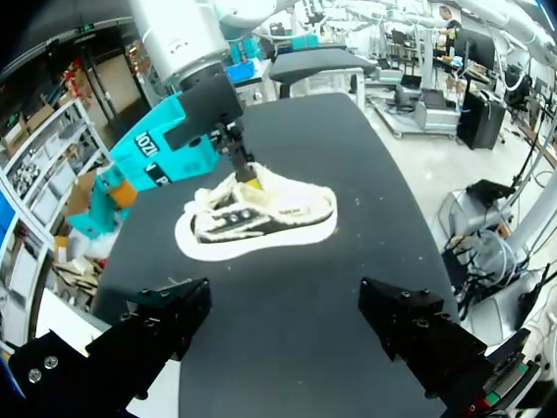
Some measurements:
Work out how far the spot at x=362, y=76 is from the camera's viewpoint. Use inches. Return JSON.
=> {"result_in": 42.4}
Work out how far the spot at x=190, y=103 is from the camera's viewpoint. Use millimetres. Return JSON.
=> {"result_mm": 204}
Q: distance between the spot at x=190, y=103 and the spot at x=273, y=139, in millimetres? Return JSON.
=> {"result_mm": 336}
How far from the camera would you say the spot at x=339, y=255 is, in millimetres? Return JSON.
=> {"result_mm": 280}
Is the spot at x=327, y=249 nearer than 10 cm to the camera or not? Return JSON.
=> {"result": false}
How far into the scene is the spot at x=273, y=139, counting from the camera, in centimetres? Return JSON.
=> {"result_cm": 52.1}
